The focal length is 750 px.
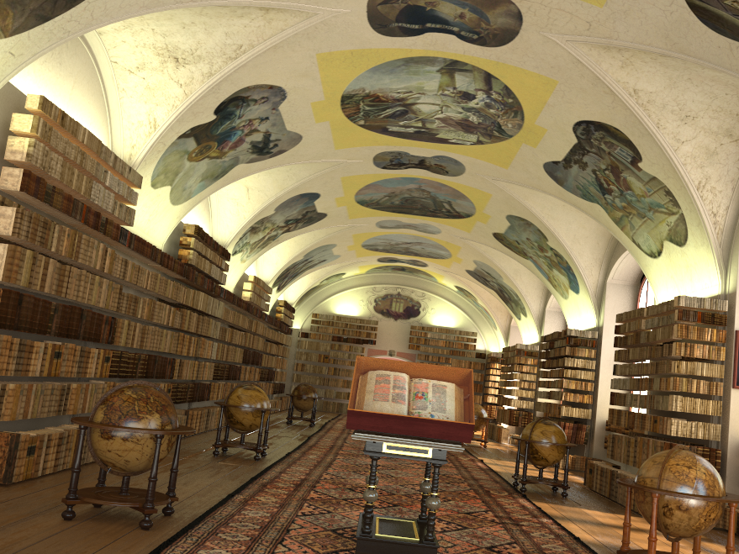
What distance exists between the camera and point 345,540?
25.8 feet

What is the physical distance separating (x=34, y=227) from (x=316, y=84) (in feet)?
21.0

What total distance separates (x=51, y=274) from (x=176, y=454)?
3537 millimetres

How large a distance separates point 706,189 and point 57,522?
37.0ft

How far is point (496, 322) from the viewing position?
36680mm

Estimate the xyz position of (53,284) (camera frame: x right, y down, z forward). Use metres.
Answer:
(-4.35, 0.11, 10.37)

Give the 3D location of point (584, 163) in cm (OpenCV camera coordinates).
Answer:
(447, -236, 1540)

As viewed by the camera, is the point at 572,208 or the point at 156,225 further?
the point at 572,208

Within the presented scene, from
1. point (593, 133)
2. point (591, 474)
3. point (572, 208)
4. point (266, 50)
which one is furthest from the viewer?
point (572, 208)

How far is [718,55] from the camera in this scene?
387 inches

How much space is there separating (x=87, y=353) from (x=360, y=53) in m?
6.79

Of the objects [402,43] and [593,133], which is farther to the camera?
[593,133]

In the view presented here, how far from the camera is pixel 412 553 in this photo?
24.0 feet

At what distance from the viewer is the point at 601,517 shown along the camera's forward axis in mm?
11906

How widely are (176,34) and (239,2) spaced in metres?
1.70

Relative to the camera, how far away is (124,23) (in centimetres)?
1160

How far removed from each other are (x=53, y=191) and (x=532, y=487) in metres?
10.5

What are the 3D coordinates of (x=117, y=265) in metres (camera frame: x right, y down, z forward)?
(-4.23, -0.20, 12.61)

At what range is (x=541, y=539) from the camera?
9.24m

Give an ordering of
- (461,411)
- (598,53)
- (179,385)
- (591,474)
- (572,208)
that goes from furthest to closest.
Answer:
(572,208) → (179,385) → (591,474) → (598,53) → (461,411)

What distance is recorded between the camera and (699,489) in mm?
7395

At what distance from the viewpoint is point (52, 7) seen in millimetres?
8925

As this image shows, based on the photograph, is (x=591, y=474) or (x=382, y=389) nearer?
(x=382, y=389)
